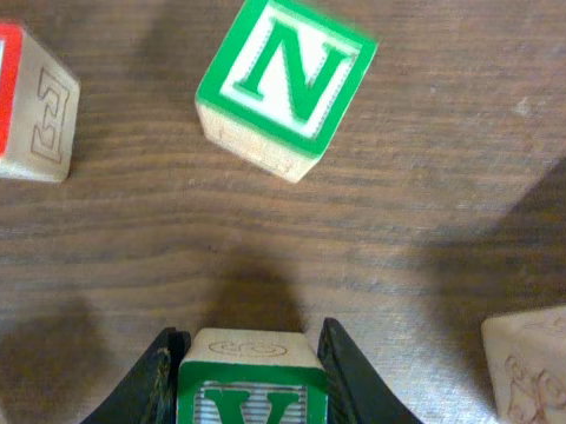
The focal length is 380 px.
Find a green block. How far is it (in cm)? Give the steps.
Location: (282, 80)
Endpoints: (218, 52), (342, 115)
Span in pixels = √((342 - 218)² + (115 - 52)²) = 139 px
Physical span ≈ 3.0 cm
Distance from the camera = focal length · physical span / span in pixels = 380 · 3.0 / 139 = 8.2 cm
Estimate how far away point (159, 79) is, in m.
0.114
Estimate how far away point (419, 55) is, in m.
0.114
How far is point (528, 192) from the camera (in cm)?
11.1
